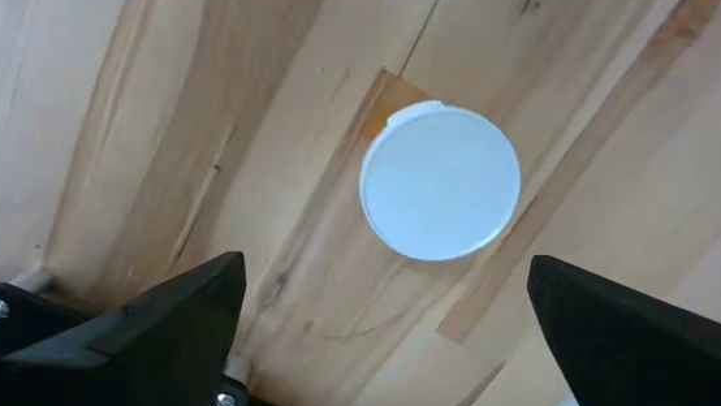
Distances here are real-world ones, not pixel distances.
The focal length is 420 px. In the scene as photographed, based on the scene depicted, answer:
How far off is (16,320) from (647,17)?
11.62 inches

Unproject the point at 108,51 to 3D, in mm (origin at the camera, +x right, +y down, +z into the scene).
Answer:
(-102, -61, 168)

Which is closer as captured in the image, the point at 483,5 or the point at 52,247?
the point at 483,5

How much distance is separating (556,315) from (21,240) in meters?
0.227

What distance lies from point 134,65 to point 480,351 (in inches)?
8.30

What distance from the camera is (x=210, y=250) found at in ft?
0.650

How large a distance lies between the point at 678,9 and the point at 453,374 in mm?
193

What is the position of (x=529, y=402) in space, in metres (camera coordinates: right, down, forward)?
(0.093, 0.111, 0.232)

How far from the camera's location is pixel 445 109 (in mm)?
113

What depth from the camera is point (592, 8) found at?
0.163 meters

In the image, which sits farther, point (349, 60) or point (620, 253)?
point (620, 253)

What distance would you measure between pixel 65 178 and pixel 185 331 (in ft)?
0.502

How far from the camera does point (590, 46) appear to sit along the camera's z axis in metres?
0.168

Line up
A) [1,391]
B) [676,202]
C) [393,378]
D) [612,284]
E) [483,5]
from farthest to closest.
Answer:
[393,378]
[676,202]
[483,5]
[612,284]
[1,391]

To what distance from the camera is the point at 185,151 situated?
18.2cm

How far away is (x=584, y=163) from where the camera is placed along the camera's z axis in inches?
7.27

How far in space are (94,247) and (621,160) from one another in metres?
0.244

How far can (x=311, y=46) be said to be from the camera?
0.168 m

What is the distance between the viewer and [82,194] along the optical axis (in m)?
0.188

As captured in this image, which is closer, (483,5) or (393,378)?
(483,5)

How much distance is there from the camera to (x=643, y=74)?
0.172 meters

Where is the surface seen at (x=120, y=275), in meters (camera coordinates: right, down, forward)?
(-0.116, 0.035, 0.202)

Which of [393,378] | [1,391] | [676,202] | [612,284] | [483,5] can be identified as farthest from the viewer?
[393,378]
